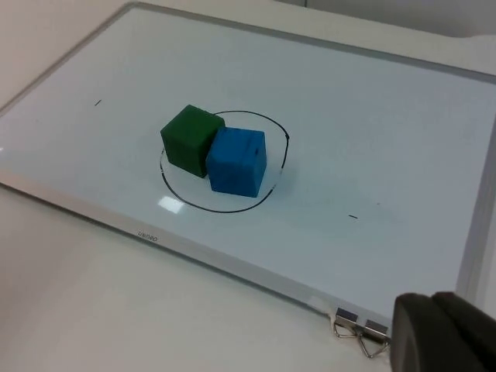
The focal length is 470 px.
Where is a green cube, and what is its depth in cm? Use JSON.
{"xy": [188, 136], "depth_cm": 48.4}
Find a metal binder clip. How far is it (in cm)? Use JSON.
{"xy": [374, 331], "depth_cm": 38.7}
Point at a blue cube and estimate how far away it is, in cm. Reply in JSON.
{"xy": [236, 159], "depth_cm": 45.3}
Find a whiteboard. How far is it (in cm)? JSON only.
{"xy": [367, 218], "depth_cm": 46.6}
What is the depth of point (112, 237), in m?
0.474
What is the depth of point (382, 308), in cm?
40.3
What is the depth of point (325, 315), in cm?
40.7
